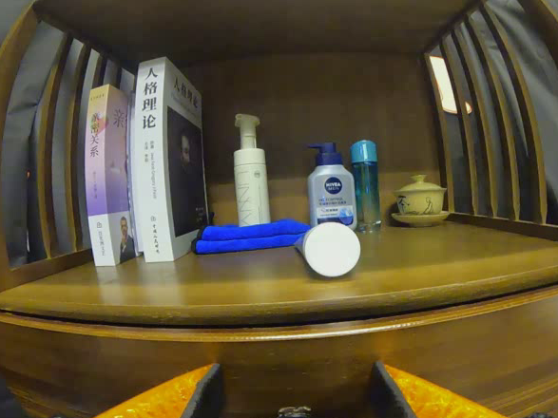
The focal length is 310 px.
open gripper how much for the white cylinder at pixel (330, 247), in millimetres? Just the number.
38

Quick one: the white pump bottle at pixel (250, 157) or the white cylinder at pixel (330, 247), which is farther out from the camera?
white pump bottle

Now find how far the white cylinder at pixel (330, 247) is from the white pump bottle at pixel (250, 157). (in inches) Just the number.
9.6

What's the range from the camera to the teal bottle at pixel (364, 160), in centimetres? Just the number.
39.0

